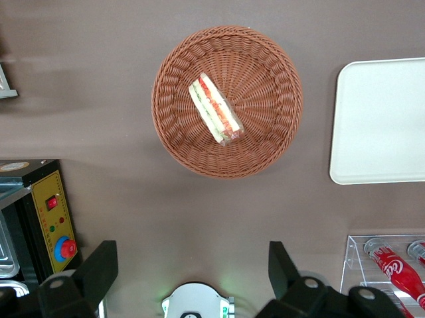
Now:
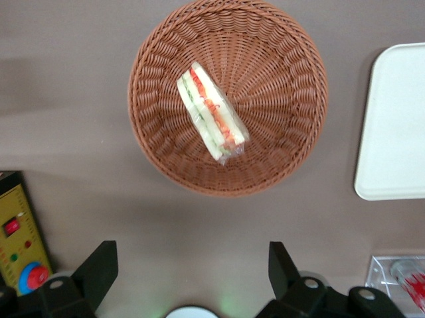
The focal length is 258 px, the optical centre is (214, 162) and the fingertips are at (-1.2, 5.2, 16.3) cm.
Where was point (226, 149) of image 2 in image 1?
[226, 135]
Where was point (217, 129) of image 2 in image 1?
[219, 120]
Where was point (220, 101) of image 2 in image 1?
[222, 101]
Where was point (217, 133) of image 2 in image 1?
[219, 123]
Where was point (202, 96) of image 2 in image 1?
[208, 97]
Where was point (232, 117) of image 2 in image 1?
[230, 112]
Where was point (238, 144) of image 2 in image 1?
[234, 130]
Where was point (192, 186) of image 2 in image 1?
[199, 169]
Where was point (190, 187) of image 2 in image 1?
[197, 170]
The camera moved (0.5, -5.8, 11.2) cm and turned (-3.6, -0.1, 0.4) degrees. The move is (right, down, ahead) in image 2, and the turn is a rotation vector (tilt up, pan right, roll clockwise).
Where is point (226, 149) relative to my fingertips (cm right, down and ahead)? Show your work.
Same point in image 1: (226, 135)
Lens distortion: small
Without the rotation = (226, 135) rotated by (3.6, 0.1, -0.4) degrees = (226, 118)
Parallax in y = 118 − 149 = -31 px
Pixels from centre = 118 − 162 = -44 px
Depth = (focal length × move down − pixels from centre × move ahead) / parallax = (258 × (-5.8) − (-44) × 11.2) / (-31) = (-1496.4 − (-492.8)) / (-31) = -1003.6 / (-31) = 32.4 cm
Right of the camera = (x − centre x) × depth / focal length = (226 − 214) × 32.4 / 258 = 1.5 cm
Down from the camera = (y − centre y) × depth / focal length = (149 − 162) × 32.4 / 258 = -1.6 cm
From the fingertips = (right, down, depth) − fingertips = (1.5, -1.6, 32.4) − (-1.2, 5.2, 16.3) = (2.7, -6.8, 16.1) cm
Is that point where the fingertips would close? no
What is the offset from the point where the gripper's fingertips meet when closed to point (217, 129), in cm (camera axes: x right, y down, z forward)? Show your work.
Same point in image 1: (219, 120)
Lens distortion: small
Without the rotation = (219, 120) rotated by (3.6, 0.1, -0.4) degrees = (219, 103)
Parallax in y = 103 − 129 = -26 px
Pixels from centre = 103 − 162 = -59 px
Depth = (focal length × move down − pixels from centre × move ahead) / parallax = (258 × (-5.8) − (-59) × 11.2) / (-26) = (-1496.4 − (-660.8)) / (-26) = -835.6 / (-26) = 32.1 cm
Right of the camera = (x − centre x) × depth / focal length = (217 − 214) × 32.1 / 258 = 0.4 cm
Down from the camera = (y − centre y) × depth / focal length = (129 − 162) × 32.1 / 258 = -4.1 cm
From the fingertips = (right, down, depth) − fingertips = (0.4, -4.1, 32.1) − (-1.2, 5.2, 16.3) = (1.6, -9.3, 15.8) cm
Is that point where the fingertips would close? no
